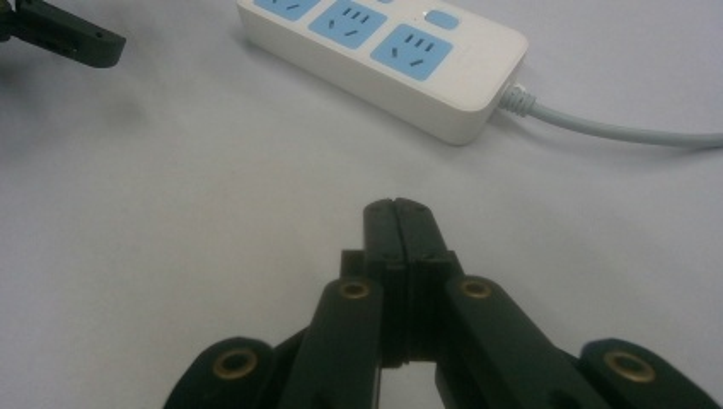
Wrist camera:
Question: How far does the spot at pixel [379, 229] lie from the point of view of this shot? Report lengths in cm.
Answer: 9.5

Question: In terms of depth, which comes first from the camera: the spot at pixel [329, 183] or the spot at pixel [195, 372]?
Answer: spot at pixel [195, 372]

Question: Next: the spot at pixel [60, 302] or the spot at pixel [104, 186], which is closer to the camera?
Answer: spot at pixel [60, 302]

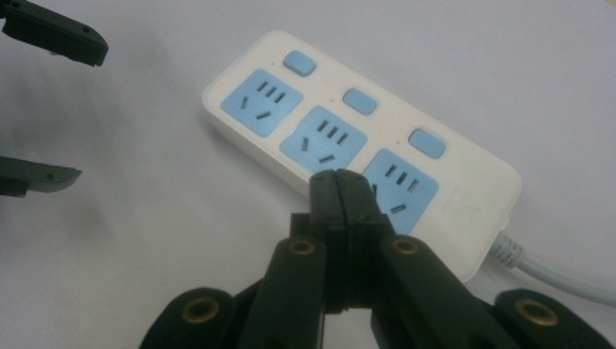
Question: How far does the spot at pixel [209, 96] lie from the point of view of this shot? Report lengths in cm.
Answer: 17.5

Question: In terms of depth, which comes first from the camera: the spot at pixel [387, 325] or the spot at pixel [487, 297]?
Answer: spot at pixel [387, 325]

Question: Next: the spot at pixel [355, 170] or the spot at pixel [22, 198], which is closer to the camera?
Answer: spot at pixel [355, 170]

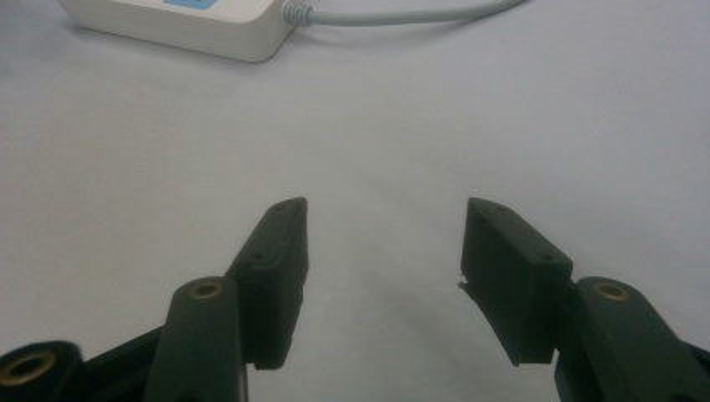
Question: How far does the spot at pixel [32, 302] lie from the point of view of this shot? Report lengths in cm.
Answer: 15.5

Question: In terms of depth, which comes first from the camera: the spot at pixel [454, 382] or the spot at pixel [370, 175]?
Answer: spot at pixel [454, 382]

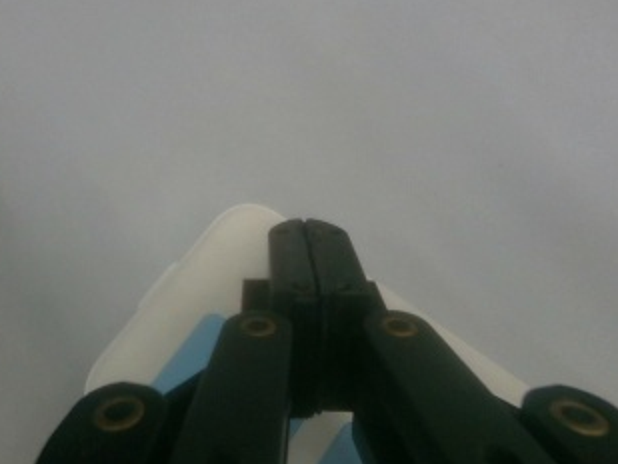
Question: How far does the spot at pixel [477, 309] lie from the point of view of this shot? Report lengths in cm.
Answer: 14.6

Question: In terms of depth, which comes first from the camera: the spot at pixel [599, 115] or the spot at pixel [357, 239]?
Answer: spot at pixel [357, 239]

